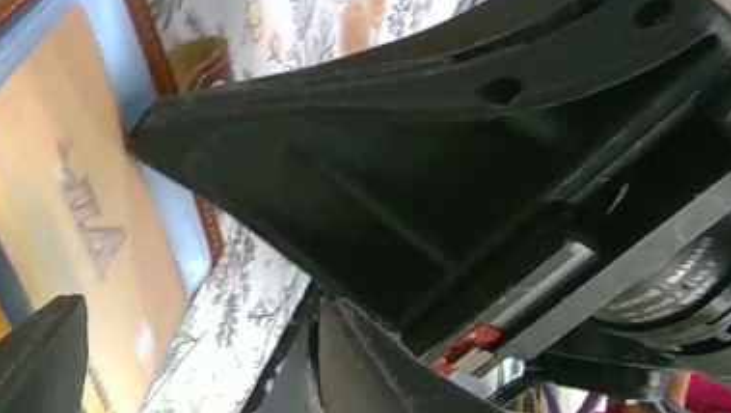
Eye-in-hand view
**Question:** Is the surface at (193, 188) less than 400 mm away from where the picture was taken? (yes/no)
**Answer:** Yes.

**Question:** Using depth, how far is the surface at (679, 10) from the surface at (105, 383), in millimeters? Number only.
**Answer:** 141

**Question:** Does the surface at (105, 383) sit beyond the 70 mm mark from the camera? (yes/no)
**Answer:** Yes.

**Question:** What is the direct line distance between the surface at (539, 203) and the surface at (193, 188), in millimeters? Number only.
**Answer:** 78

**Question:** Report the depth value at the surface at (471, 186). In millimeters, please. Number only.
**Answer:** 197

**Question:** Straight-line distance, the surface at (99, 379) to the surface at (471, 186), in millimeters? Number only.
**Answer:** 94

